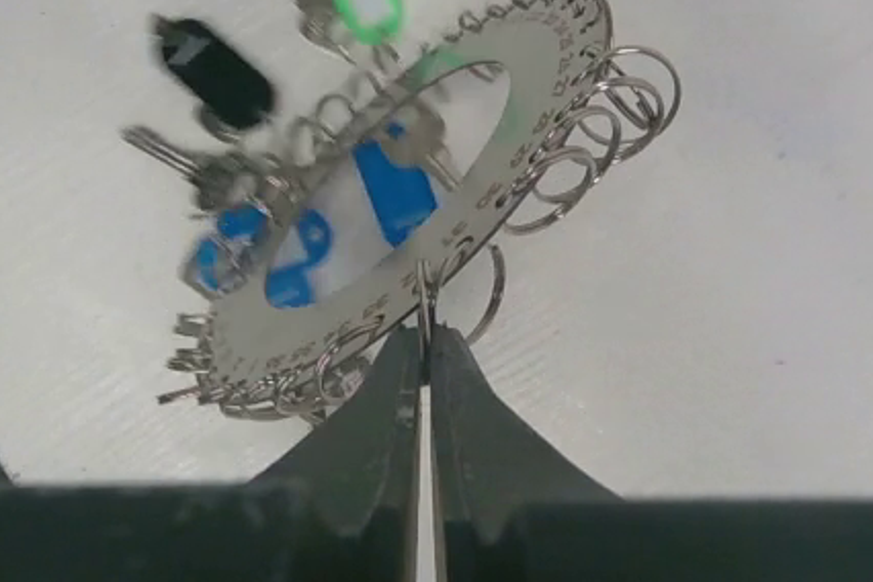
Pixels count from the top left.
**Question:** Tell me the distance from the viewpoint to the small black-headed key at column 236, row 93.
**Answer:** Approximately 28.3 cm

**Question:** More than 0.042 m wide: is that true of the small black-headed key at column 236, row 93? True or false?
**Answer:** False

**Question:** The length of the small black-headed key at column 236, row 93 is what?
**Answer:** Approximately 5.2 cm

